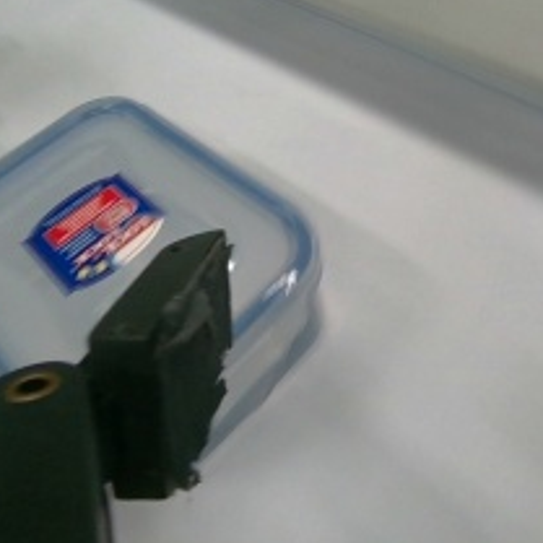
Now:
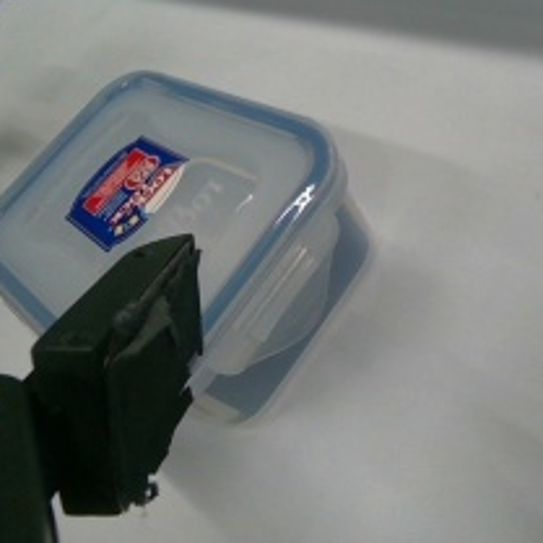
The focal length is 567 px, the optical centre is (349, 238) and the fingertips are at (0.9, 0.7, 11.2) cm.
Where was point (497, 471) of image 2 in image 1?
out of view
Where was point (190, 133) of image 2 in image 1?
[173, 186]
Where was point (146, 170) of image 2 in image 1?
[120, 214]
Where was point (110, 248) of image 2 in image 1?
[71, 292]
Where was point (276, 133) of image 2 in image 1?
[263, 209]
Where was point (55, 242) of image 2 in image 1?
[8, 268]
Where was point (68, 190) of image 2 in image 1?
[28, 212]
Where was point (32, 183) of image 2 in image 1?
out of view
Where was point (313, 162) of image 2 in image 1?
[296, 249]
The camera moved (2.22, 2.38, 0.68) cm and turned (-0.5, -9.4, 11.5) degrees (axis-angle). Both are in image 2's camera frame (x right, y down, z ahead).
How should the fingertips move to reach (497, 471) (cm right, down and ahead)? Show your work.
Same point in image 1: out of view, so can't triangulate
Estimated depth ≈ 14.5 cm
Right of the camera = (x - centre x) * depth / focal length = (497 - 349) * 14.5 / 567 = 3.8 cm
Down from the camera = (y - centre y) * depth / focal length = (471 - 238) * 14.5 / 567 = 6.0 cm
From the fingertips = (right, down, depth) - fingertips = (3.8, 6.0, 14.5) - (0.9, 0.7, 11.2) = (2.9, 5.3, 3.3) cm
Is that point where the fingertips would close? no
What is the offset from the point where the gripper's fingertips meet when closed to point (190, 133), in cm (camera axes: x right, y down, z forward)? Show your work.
Same point in image 1: (173, 186)
Lens distortion: small
With the camera's turn undone = (173, 186) rotated by (0.5, 9.4, -11.5) degrees = (263, 209)
Shift in y = 209 - 133 = 76 px
Pixels from centre = 209 - 238 = -29 px
Depth = (focal length * move down - pixels from centre * move ahead) / shift = (567 * 2.38 - (-29) * 0.68) / 76 = (1349.46 - (-19.72)) / 76 = 1369.18 / 76 = 18.0 cm
Right of the camera = (x - centre x) * depth / focal length = (190 - 349) * 18.0 / 567 = -5.0 cm
Down from the camera = (y - centre y) * depth / focal length = (133 - 238) * 18.0 / 567 = -3.3 cm
From the fingertips = (right, down, depth) - fingertips = (-5.0, -3.3, 18.0) - (0.9, 0.7, 11.2) = (-5.9, -4.0, 6.8) cm
Is that point where the fingertips would close? no
